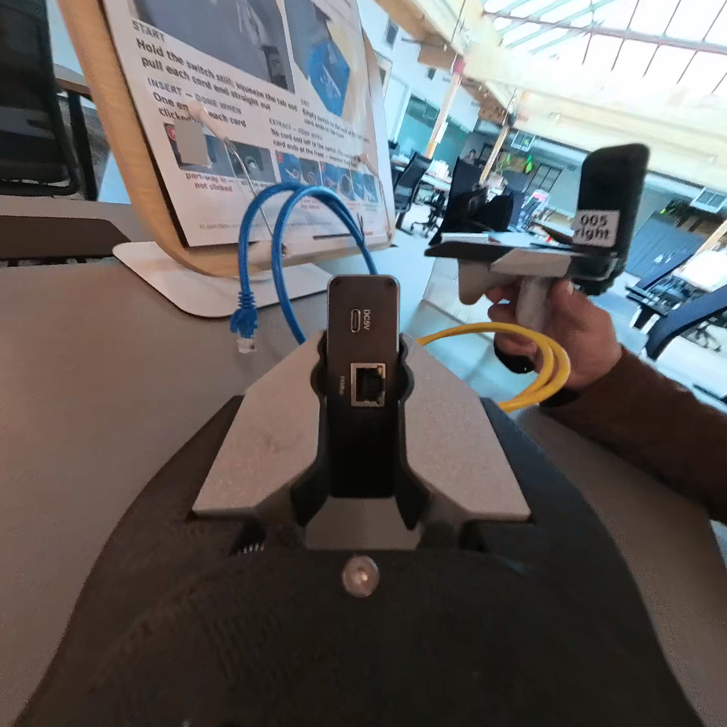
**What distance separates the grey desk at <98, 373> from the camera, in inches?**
approximately 8.1 in

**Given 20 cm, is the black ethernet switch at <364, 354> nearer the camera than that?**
yes

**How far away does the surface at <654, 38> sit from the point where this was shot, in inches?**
approximately 167.0 in

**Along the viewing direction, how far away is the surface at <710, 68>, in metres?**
approximately 4.368 m

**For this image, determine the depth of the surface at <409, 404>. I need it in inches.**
approximately 3.6 in

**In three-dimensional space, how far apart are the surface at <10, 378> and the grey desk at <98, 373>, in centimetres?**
approximately 4.1 cm

